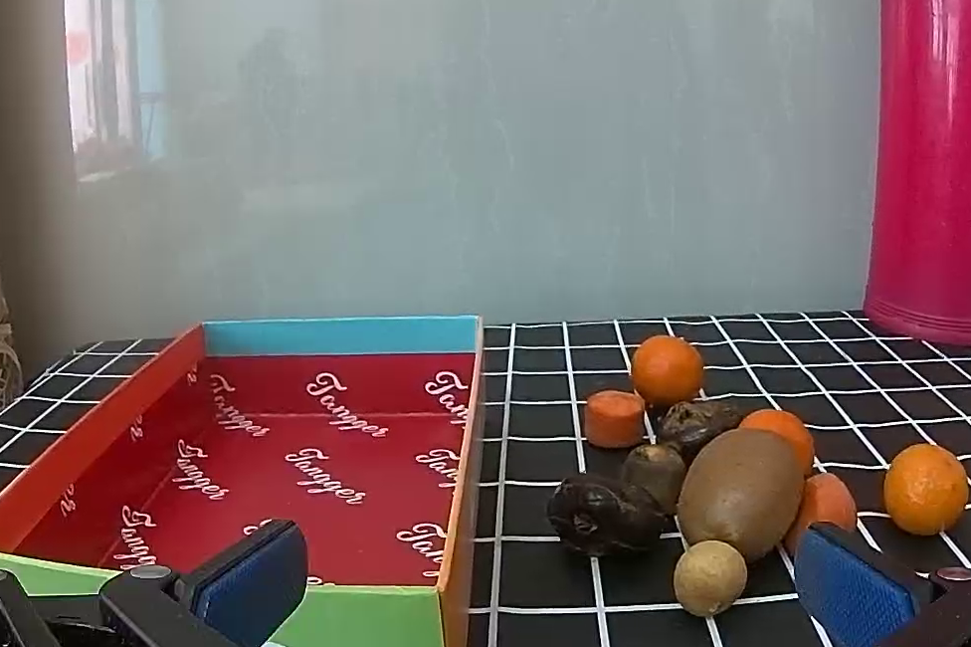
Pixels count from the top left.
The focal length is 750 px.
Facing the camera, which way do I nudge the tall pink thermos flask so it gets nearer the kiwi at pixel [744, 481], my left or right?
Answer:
right
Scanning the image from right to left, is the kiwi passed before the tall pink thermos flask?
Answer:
no
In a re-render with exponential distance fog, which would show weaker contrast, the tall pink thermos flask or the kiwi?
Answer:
the tall pink thermos flask
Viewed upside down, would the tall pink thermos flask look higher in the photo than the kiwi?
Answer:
no
